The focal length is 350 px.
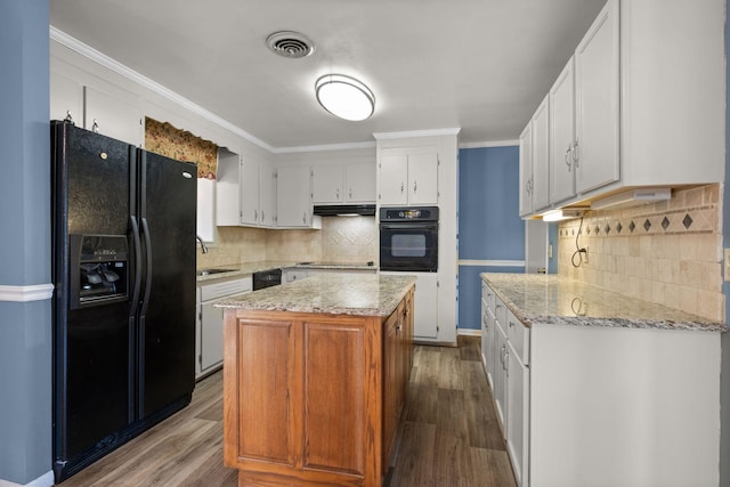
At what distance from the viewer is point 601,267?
2326mm

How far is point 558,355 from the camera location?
4.77 ft

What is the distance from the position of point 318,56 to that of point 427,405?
261cm

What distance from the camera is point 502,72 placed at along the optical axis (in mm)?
2646

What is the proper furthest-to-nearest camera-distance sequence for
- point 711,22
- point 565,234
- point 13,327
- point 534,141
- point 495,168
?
point 495,168
point 565,234
point 534,141
point 13,327
point 711,22

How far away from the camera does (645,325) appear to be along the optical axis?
4.44ft

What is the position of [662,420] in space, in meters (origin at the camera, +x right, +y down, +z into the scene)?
(1.15, 0.69, 1.37)

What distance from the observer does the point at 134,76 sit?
2629 mm

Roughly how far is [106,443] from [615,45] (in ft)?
10.3

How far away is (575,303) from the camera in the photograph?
5.61 ft

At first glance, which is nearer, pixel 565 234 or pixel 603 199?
pixel 603 199

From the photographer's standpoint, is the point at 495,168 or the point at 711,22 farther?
the point at 495,168

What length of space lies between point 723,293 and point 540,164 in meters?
1.37

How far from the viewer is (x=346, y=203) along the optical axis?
4.61 metres

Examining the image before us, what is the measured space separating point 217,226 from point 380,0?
3.05 meters

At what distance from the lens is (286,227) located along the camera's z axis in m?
4.80

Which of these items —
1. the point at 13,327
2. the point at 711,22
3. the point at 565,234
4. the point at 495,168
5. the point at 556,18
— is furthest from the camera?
the point at 495,168

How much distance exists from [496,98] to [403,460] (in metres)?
2.91

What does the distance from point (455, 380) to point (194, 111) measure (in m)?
3.42

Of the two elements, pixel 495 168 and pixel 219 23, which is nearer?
pixel 219 23

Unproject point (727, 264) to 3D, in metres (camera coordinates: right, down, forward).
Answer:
(1.31, 0.07, 1.28)

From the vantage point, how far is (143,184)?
2170 millimetres

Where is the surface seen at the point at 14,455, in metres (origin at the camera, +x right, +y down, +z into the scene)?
(-1.66, 1.00, 1.66)
